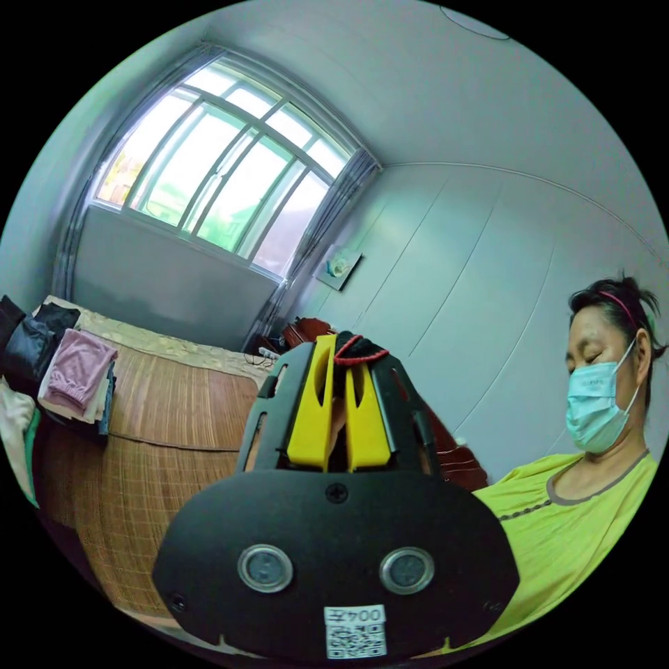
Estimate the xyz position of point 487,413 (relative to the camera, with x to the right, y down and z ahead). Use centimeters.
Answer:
(117.6, 56.7, 122.1)

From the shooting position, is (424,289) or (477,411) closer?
(477,411)

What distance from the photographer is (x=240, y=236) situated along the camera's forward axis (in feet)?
7.408

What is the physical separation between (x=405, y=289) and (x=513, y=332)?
45.07 inches

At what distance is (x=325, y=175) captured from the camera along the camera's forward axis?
92.99 inches

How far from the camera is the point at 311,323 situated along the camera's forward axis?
2.618m

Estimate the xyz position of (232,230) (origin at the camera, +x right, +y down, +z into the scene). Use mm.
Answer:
(-1388, -1461, 2143)

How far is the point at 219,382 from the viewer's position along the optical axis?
1.467 meters

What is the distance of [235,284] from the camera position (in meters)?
2.504

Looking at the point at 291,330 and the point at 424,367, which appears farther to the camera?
the point at 291,330

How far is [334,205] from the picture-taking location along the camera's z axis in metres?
2.663

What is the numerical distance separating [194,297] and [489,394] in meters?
3.433

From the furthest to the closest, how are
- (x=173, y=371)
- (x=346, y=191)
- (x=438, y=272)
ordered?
(x=346, y=191), (x=438, y=272), (x=173, y=371)

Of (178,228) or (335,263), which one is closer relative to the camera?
(178,228)

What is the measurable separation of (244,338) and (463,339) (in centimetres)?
300.1

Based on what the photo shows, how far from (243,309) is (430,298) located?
2.528m

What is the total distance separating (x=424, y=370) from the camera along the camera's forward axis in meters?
1.686

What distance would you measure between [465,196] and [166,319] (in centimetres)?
404.5

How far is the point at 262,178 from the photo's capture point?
77.20 inches

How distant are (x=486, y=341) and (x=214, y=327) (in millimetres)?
3301

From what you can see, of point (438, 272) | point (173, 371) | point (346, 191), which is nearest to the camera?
point (173, 371)

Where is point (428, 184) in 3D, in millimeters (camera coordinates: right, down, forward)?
(1197, -2068, 1945)

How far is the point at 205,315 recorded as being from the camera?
95.76 inches
